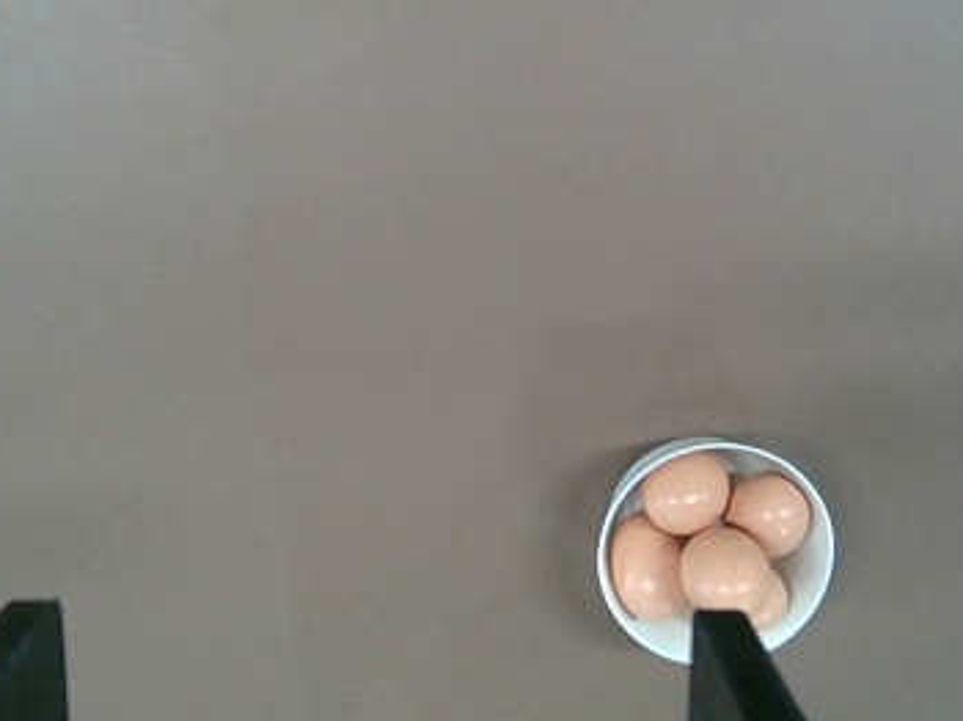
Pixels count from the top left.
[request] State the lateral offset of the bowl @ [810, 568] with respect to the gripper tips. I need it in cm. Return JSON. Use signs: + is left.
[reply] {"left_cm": -19.3}
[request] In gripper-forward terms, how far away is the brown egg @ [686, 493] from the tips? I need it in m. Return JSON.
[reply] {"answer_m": 0.346}
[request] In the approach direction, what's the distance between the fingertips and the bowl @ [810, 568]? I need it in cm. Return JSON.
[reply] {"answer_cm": 35.8}
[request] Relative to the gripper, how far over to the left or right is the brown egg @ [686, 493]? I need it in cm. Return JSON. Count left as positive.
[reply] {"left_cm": -12.6}
